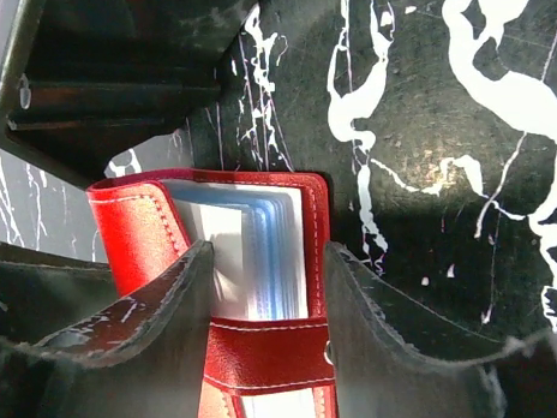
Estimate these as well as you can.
What is the distance between the camera and the spot at pixel (317,199)? Answer: Estimated at 14.9 centimetres.
What is the distance between the camera and the spot at pixel (6,258)? Answer: Estimated at 18.3 centimetres.
What is the distance between the camera and the spot at pixel (21,119)? Answer: Estimated at 11.0 centimetres.
What is the distance between the camera and the spot at pixel (502,9)? Answer: Estimated at 11.0 centimetres.
